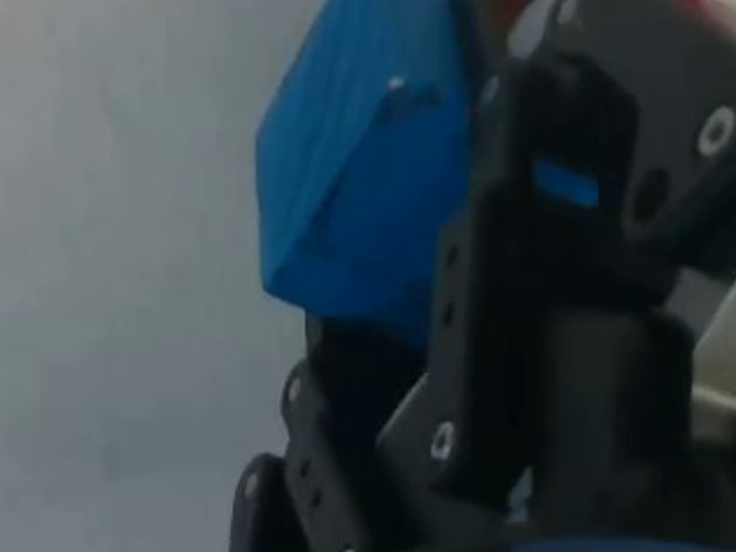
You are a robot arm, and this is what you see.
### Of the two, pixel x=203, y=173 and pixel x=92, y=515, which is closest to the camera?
Pixel x=203, y=173 is closest.

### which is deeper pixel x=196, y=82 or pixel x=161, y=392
Probably pixel x=161, y=392.

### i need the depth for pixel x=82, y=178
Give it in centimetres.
Its depth is about 39.4 cm.

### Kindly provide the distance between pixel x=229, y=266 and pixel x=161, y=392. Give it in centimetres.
About 5.9 cm.

